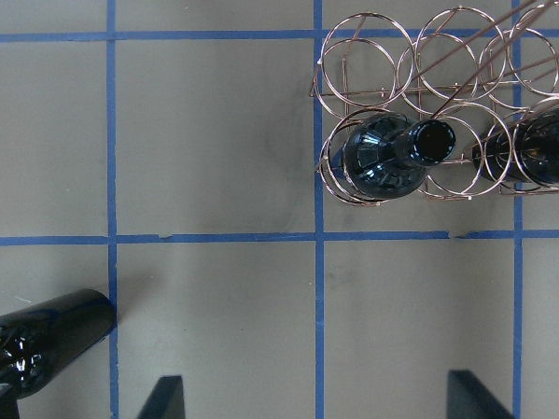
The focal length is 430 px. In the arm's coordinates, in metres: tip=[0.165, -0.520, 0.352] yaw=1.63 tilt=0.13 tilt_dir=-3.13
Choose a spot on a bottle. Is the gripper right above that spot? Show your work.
Bottle: at (388, 153)
Where the gripper would land: (290, 283)
Offset right in the image ≈ 0.071 m
Offset up in the image ≈ 0.116 m
Image right, in the arm's axes = (cos(yaw), sin(yaw)) = (cos(1.63), sin(1.63)) = (-0.059, 0.998)
Image up, in the arm's axes = (-sin(yaw), cos(yaw)) = (-0.998, -0.059)
Move = offset right * image right + offset up * image up = 0.071 * (-0.059, 0.998) + 0.116 * (-0.998, -0.059) = (-0.120, 0.064) m
New position = tip + move = (0.165, -0.520) + (-0.120, 0.064) = (0.045, -0.456) m
Distance to move = sqrt((-0.120)^2 + 0.064^2) = 0.136 m
Lined up (within 0.02 m)? 0.136 >= 0.02, so no
